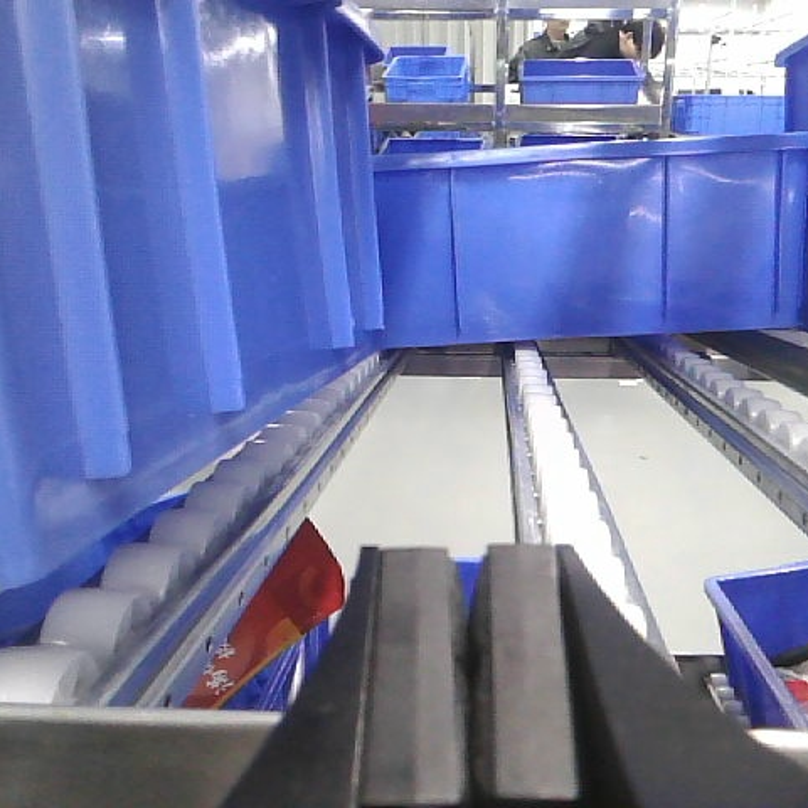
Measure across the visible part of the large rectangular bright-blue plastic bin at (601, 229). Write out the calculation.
Real size ≈ 16.7 cm
Opposite edges: (597, 143), (607, 334)
Size in the image = √((607 - 597)² + (334 - 143)²) = 191 px
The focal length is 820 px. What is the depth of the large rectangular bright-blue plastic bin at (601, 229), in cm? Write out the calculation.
Depth = focal length × real size / size in the image = 820 × 16.7 / 191 = 71.7 cm
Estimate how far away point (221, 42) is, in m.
0.31
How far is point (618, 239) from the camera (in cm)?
73.2
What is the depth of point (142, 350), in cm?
26.2
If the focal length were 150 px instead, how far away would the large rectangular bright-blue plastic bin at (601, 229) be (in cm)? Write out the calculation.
Depth = focal length × real size / size in the image = 150 × 16.7 / 191 = 13.1 cm
